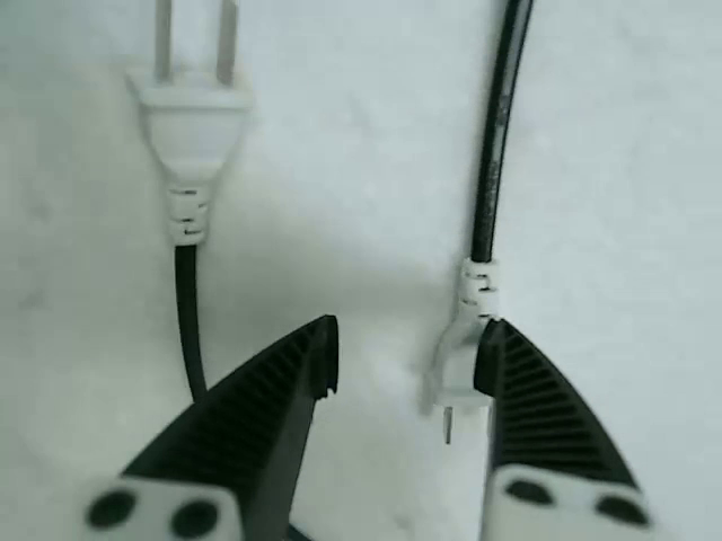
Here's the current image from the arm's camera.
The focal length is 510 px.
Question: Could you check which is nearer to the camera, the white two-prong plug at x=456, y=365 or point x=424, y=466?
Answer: The white two-prong plug at x=456, y=365.

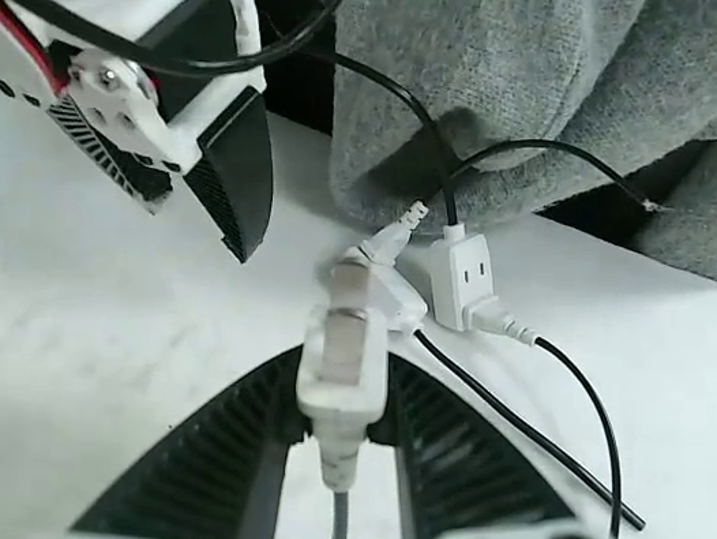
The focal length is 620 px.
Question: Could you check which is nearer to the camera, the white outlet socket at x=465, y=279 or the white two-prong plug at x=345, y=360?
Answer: The white two-prong plug.

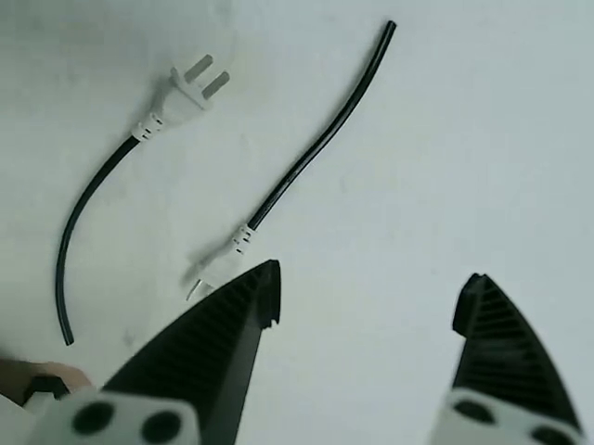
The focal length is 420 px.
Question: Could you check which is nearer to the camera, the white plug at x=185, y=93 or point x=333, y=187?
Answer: The white plug at x=185, y=93.

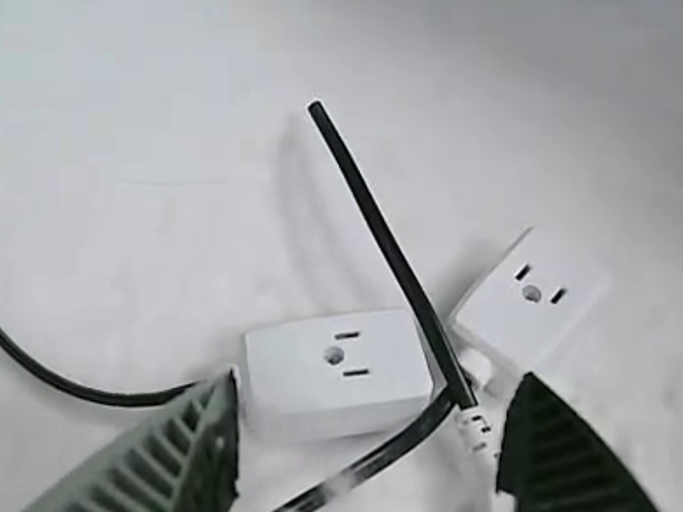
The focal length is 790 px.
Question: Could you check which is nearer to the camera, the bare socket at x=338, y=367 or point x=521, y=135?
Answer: The bare socket at x=338, y=367.

